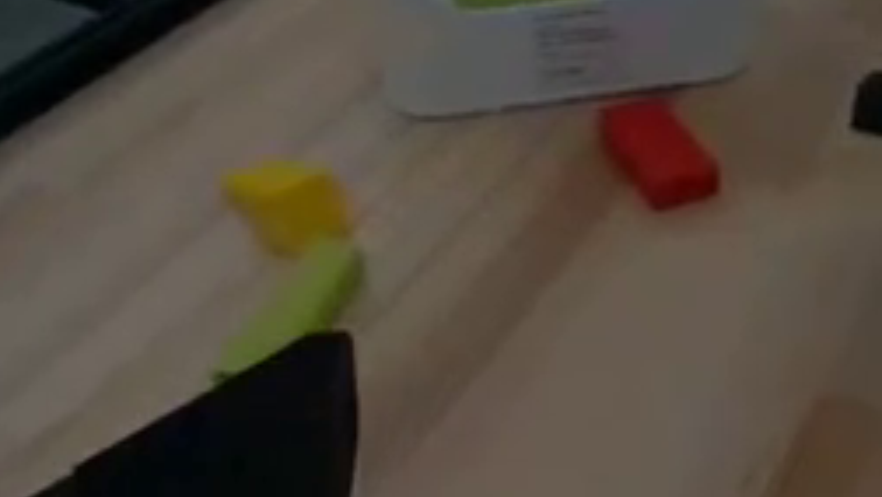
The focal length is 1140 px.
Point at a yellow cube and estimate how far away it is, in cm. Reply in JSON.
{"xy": [288, 197], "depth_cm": 45.9}
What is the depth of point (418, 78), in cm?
52.4
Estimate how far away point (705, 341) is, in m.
0.418
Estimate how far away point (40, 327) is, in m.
0.428
